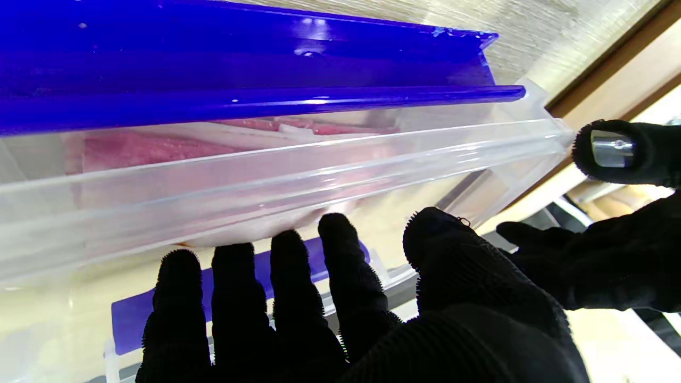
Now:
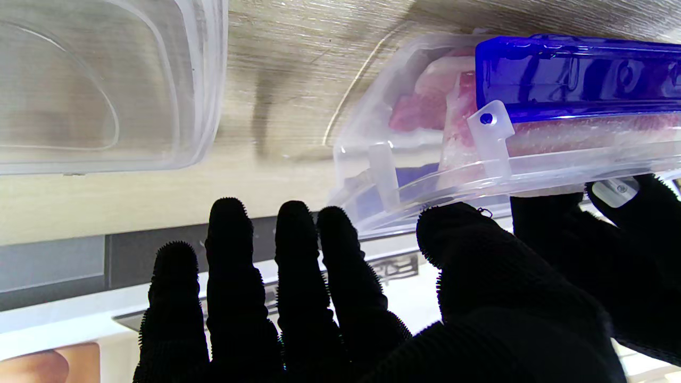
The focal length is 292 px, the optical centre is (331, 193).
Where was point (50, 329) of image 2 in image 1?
out of view
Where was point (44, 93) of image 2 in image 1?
out of view
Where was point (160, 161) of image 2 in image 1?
out of view
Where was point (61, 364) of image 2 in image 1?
out of view
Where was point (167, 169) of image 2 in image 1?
out of view
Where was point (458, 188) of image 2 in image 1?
moved
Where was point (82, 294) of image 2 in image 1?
out of view
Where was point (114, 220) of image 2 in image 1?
out of view
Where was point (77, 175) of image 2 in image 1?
out of view
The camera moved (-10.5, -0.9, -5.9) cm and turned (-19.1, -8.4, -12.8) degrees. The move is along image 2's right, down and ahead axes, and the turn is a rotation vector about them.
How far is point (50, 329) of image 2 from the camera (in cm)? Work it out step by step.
Same point in image 1: out of view, so can't triangulate
Depth: about 31.8 cm
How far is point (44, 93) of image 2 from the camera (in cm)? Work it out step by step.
Same point in image 1: out of view, so can't triangulate
Depth: about 11.1 cm
